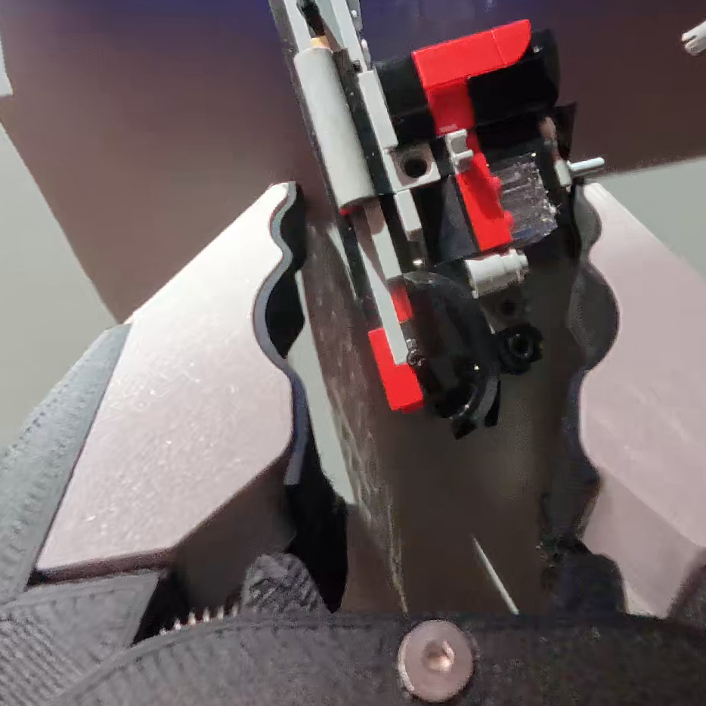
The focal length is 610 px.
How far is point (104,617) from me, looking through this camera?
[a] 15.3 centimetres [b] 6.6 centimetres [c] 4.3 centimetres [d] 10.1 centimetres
[b] 6.6 centimetres

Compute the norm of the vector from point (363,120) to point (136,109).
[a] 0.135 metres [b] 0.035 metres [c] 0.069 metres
[c] 0.069 metres

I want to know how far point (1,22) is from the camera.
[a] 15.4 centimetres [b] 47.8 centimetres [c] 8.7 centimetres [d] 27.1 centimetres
[a] 15.4 centimetres

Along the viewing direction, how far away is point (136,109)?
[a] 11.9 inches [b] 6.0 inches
[b] 6.0 inches

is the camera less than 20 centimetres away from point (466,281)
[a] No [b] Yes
[b] Yes

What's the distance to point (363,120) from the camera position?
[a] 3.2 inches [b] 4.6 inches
[b] 4.6 inches

